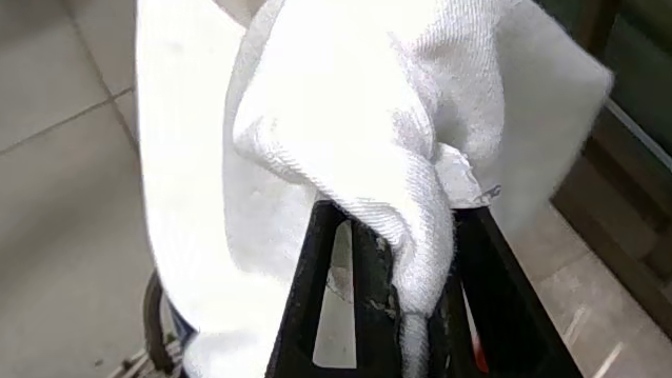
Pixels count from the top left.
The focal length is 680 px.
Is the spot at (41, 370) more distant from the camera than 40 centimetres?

yes

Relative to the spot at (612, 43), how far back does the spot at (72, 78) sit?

about 62.7 centimetres

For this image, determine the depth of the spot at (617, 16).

about 46.0 centimetres

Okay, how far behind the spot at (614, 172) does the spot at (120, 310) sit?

about 34.4 centimetres

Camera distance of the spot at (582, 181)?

about 55.8 centimetres

